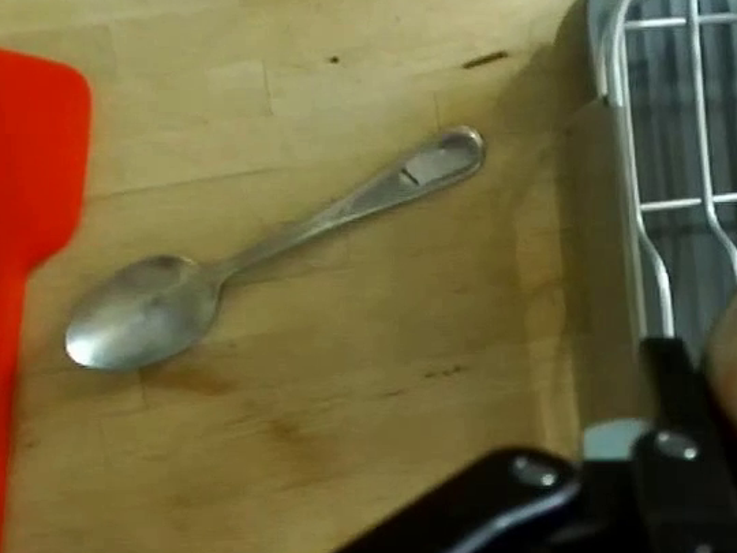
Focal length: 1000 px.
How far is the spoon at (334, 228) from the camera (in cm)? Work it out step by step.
True size ≈ 18.9 cm
Endpoints: (65, 348), (480, 164)
Apparent size = √((480 − 65)² + (348 − 164)²) = 454 px
Depth = focal length × true size ÷ apparent size = 1000 × 18.9 ÷ 454 = 41.6 cm
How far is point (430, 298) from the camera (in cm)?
45.1
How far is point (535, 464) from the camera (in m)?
0.120
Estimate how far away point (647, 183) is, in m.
0.420
